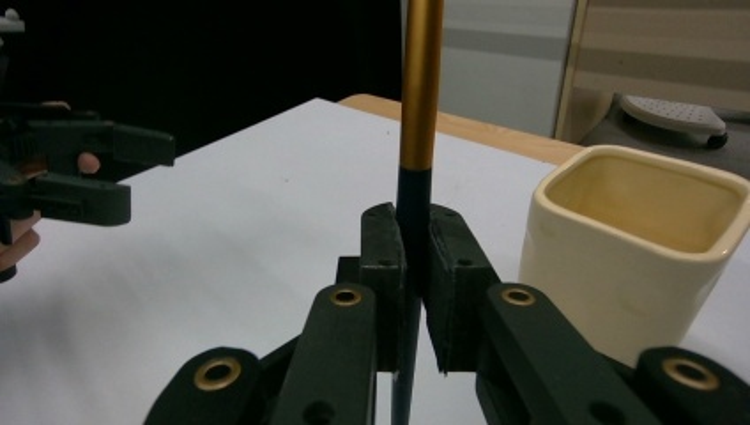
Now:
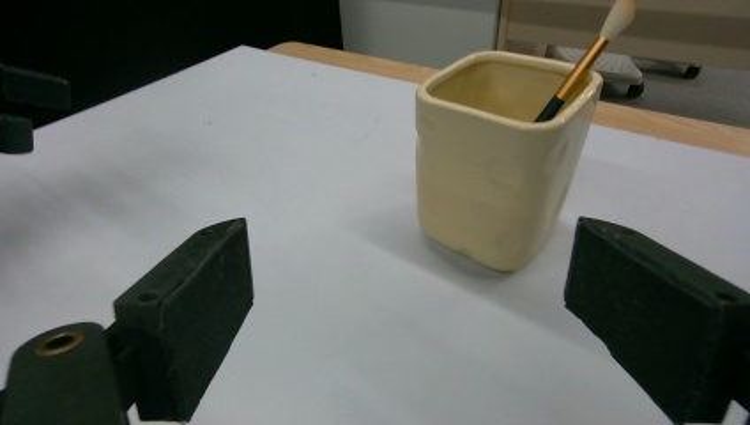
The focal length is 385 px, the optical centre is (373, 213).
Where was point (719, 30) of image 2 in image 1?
out of view
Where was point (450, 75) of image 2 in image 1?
[566, 173]
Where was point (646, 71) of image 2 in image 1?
[729, 120]
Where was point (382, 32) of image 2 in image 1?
[443, 77]
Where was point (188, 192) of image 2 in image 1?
[268, 256]
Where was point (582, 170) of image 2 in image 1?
hidden
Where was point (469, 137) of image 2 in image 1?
[598, 254]
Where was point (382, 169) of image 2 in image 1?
hidden
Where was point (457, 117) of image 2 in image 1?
[585, 232]
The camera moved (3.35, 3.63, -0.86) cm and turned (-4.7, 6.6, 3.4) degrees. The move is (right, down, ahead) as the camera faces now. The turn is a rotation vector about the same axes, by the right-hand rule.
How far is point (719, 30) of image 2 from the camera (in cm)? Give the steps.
Match in image 1: out of view, so can't triangulate
Depth by eye ≈ 101.2 cm
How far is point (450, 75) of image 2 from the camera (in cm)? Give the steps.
Match in image 1: (566, 173)
Lens distortion: small
With the camera's turn undone = (566, 173) rotated by (4.7, -6.6, -3.4) degrees = (512, 134)
Shift in x = 512 − 450 = 62 px
Pixels from centre = 512 − 373 = 139 px
Depth = (focal length × move right − pixels from centre × move ahead) / shift = (385 × 3.35 − 139 × (-0.86)) / 62 = (1289.75 − (-119.54)) / 62 = 1409.29 / 62 = 22.7 cm
